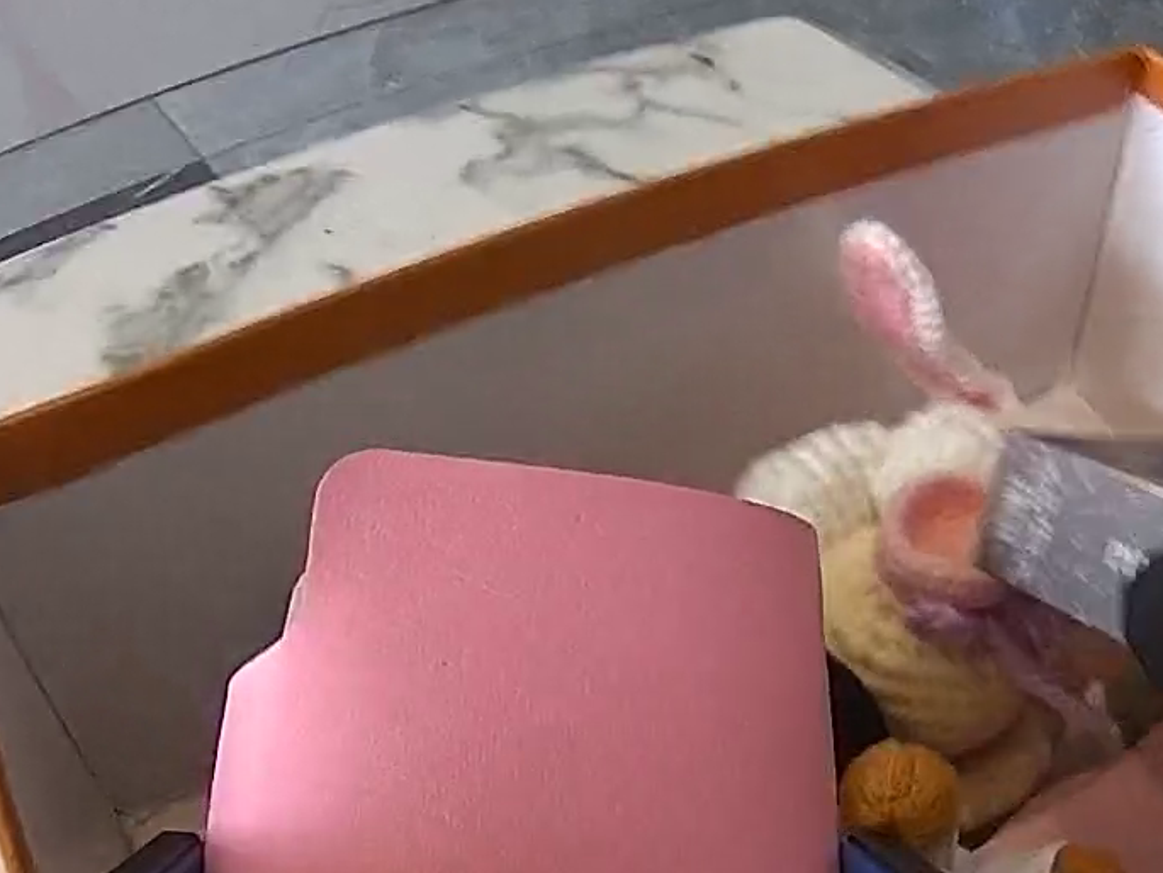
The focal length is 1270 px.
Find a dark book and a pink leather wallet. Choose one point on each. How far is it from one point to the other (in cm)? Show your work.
Dark book: at (1121, 525), depth ≈ 17.0 cm
Pink leather wallet: at (527, 814), depth ≈ 13.8 cm
Offset in the image plane ≈ 9.2 cm
Depth offset = 17.0 - 13.8 = 3.2 cm
Distance = sqrt(offset in the image plane^2 + depth offset^2) = sqrt(9.2^2 + 3.2^2) = 9.7 cm
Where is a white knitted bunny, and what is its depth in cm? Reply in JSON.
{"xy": [917, 542], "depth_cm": 21.8}
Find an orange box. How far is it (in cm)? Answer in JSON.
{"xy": [527, 236], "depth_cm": 22.6}
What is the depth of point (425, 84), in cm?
138.2
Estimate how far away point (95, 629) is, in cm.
23.2
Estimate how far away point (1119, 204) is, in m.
0.304
